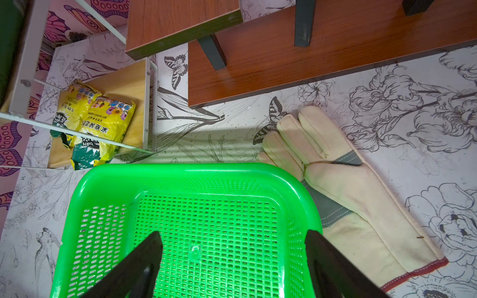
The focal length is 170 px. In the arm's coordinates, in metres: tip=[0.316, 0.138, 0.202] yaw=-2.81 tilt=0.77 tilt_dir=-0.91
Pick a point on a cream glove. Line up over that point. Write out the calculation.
Cream glove: at (348, 181)
Going straight down, the gripper lands at: (270, 210)
Gap right in the picture ≈ 0.110 m
Gap up in the picture ≈ 0.042 m
Picture right, in the arm's axes = (cos(yaw), sin(yaw)) = (cos(-2.81), sin(-2.81)) = (-0.946, -0.326)
Picture up, in the arm's axes = (-sin(yaw), cos(yaw)) = (0.326, -0.946)
Move = gap right * picture right + gap up * picture up = 0.110 * (-0.946, -0.326) + 0.042 * (0.326, -0.946) = (-0.090, -0.076) m
Goal = tip + move = (0.316, 0.138) + (-0.090, -0.076) = (0.226, 0.062) m
Length of the move = sqrt((-0.090)^2 + (-0.076)^2) = 0.118 m
Lined up already (within 0.02 m)? 0.118 >= 0.02, so no
